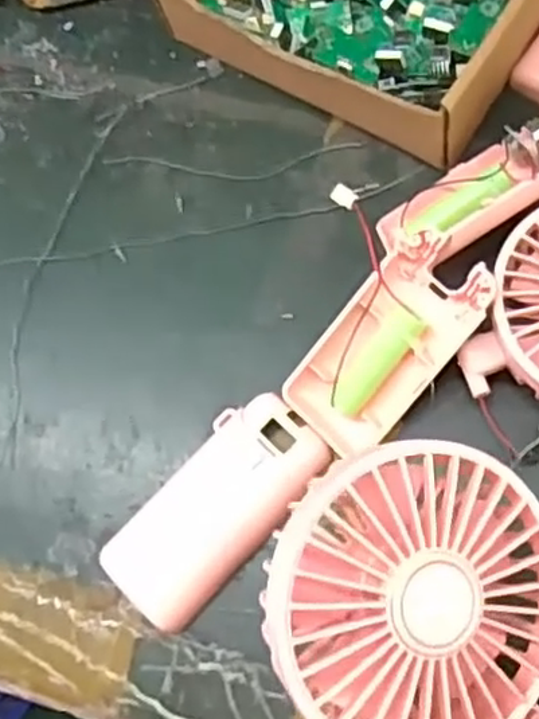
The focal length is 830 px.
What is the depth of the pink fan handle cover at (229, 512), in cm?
32.7
